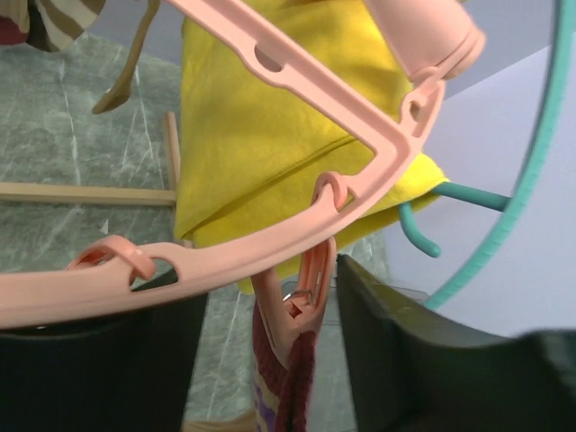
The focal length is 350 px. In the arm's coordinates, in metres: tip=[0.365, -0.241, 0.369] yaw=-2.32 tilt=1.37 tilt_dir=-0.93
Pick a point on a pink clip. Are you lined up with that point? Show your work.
Pink clip: at (301, 301)
Going straight down, the gripper lands at: (272, 260)
Error right in the picture ~ -0.001 m
Error up in the picture ~ -0.020 m
Picture right, in the arm's axes = (cos(yaw), sin(yaw)) = (cos(-2.32), sin(-2.32)) = (-0.681, -0.732)
Picture up, in the arm's axes = (-sin(yaw), cos(yaw)) = (0.732, -0.681)
Move = error right * picture right + error up * picture up = -0.001 * (-0.681, -0.732) + (-0.020) * (0.732, -0.681) = (-0.014, 0.014) m
Target = tip + move = (0.365, -0.241) + (-0.014, 0.014) = (0.351, -0.227) m
Length of the move = sqrt((-0.014)**2 + 0.014**2) = 0.01980 m
Lined up (within 0.02 m)? 0.01980 < 0.02, so yes
